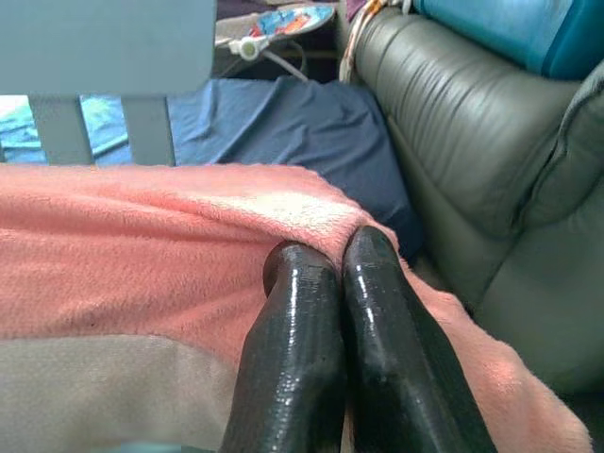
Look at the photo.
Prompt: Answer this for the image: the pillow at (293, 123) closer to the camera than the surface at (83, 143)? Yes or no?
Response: no

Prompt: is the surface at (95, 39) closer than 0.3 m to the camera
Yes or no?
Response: no

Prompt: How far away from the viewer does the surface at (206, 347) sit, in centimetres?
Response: 10.1 cm

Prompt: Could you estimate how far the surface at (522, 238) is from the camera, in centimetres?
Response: 54.0 cm

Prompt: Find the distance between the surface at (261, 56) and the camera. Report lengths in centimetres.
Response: 125.0 cm

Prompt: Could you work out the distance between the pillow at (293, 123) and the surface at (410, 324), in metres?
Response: 0.900 m

